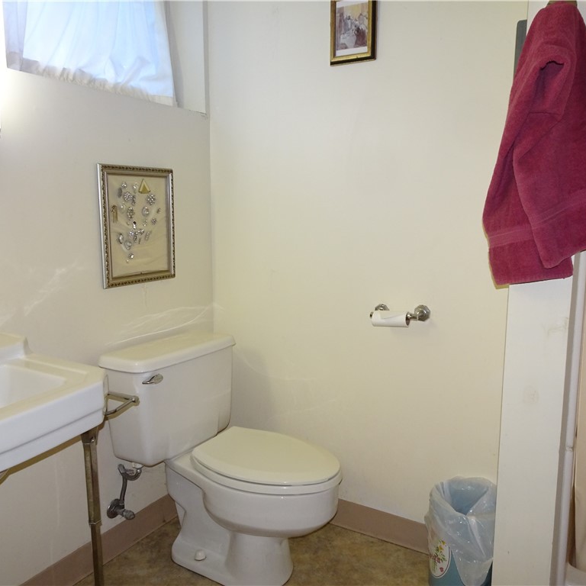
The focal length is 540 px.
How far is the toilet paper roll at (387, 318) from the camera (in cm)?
170.4
